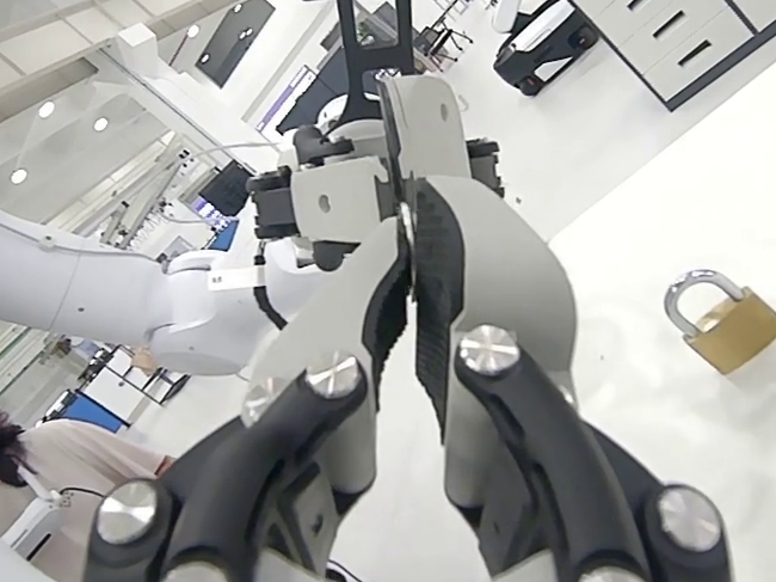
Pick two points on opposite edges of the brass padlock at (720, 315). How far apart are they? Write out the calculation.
True span ~ 4.2 cm
Endpoints: (692, 348), (745, 288)
Span in the image = sqrt((745 - 692)**2 + (348 - 288)**2) = 80 px
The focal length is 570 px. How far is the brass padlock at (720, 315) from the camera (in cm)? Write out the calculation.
Distance = focal length * true span / span in the image = 570 * 4.2 / 80 = 29.9 cm
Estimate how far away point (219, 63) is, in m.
5.534
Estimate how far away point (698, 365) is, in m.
0.333
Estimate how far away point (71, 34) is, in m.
4.648
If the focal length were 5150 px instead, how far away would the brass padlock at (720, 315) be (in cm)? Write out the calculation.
Distance = focal length * true span / span in the image = 5150 * 4.2 / 80 = 270.4 cm
